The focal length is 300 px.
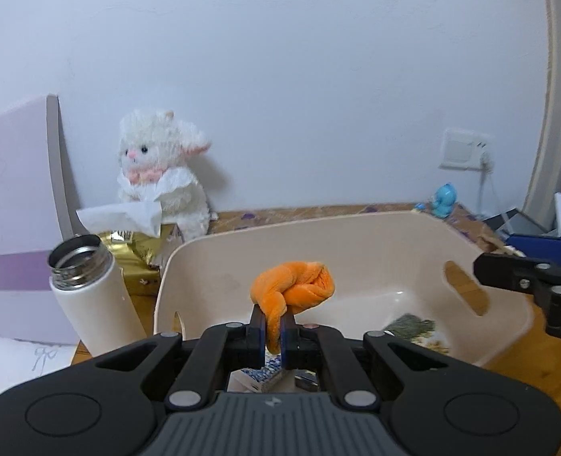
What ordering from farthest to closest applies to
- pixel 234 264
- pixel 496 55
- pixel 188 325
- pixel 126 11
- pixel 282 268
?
pixel 496 55 > pixel 126 11 > pixel 234 264 > pixel 188 325 > pixel 282 268

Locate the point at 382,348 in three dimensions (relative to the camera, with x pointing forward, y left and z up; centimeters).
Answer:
(8.3, -3.2, -3.7)

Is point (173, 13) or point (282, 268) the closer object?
point (282, 268)

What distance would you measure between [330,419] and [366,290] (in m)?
0.338

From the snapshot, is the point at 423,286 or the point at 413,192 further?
the point at 413,192

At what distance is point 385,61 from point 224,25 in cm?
30.0

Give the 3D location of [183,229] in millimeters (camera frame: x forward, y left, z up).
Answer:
(446, 150, -1)

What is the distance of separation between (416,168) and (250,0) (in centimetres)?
48.1

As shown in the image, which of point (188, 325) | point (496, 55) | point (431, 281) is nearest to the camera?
point (188, 325)

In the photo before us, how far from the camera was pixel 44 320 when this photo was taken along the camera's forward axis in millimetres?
511

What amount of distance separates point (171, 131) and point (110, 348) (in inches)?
12.69

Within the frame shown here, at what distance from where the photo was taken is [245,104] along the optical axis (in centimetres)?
49.8

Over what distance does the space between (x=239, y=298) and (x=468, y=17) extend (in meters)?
0.718

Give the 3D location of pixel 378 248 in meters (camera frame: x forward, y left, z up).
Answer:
(0.347, -0.118, -0.024)

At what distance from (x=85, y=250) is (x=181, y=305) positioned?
10.3cm

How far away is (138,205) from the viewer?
367 mm

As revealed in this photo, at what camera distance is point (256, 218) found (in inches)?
22.60

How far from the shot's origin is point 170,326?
21.6cm

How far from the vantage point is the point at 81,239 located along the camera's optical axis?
218 millimetres

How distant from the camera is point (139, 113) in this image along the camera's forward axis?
39.6cm

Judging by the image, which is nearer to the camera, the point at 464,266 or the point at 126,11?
the point at 464,266

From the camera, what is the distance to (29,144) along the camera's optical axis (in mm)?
392

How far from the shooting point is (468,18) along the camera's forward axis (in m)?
0.432
